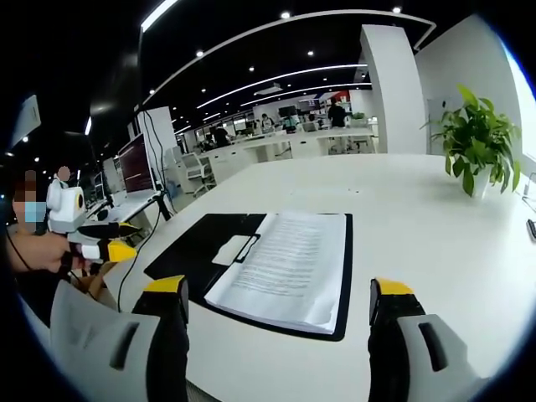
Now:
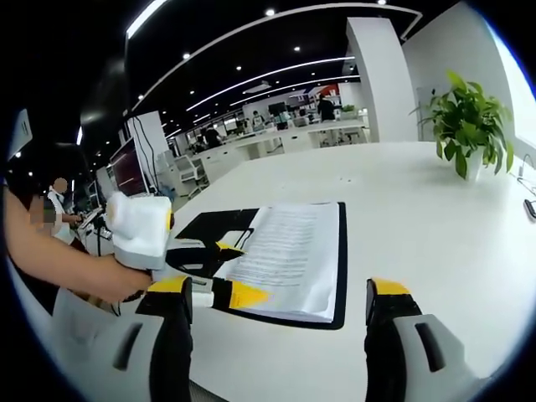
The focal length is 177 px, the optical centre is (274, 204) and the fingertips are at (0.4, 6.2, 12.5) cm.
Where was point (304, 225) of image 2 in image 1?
[311, 235]
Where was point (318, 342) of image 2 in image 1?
[320, 351]
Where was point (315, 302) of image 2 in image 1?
[318, 313]
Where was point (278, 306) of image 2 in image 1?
[282, 315]
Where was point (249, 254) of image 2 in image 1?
[255, 261]
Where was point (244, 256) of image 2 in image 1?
[250, 263]
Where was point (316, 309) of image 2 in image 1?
[319, 321]
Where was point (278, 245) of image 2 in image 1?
[284, 254]
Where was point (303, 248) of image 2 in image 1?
[309, 258]
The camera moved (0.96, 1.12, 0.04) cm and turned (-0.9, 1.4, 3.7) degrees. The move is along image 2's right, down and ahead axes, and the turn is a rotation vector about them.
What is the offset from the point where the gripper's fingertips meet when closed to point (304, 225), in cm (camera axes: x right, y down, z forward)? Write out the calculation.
Match in image 1: (311, 235)
Lens distortion: small
Corrected for the turn = (311, 235) rotated by (0.9, -1.4, -3.7) degrees = (308, 230)
Shift in y = 230 - 225 = 5 px, too small to triangulate
Estimated depth ~ 37.4 cm
Right of the camera = (x - centre x) * depth / focal length = (304 - 274) * 37.4 / 177 = 6.3 cm
Down from the camera = (y - centre y) * depth / focal length = (225 - 204) * 37.4 / 177 = 4.4 cm
From the fingertips = (right, down, depth) - fingertips = (6.3, 4.4, 37.4) - (0.4, 6.2, 12.5) = (5.9, -1.8, 24.9) cm
Between the fingers? no
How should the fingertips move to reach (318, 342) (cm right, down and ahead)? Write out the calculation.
Match in image 1: (320, 351)
Lens distortion: too large to triangulate
Estimated depth ~ 16.2 cm
Right of the camera ~ 5.3 cm
Down from the camera ~ 16.7 cm
From the fingertips = (right, down, depth) - fingertips = (5.3, 16.7, 16.2) - (0.4, 6.2, 12.5) = (4.9, 10.5, 3.7) cm
Between the fingers? no
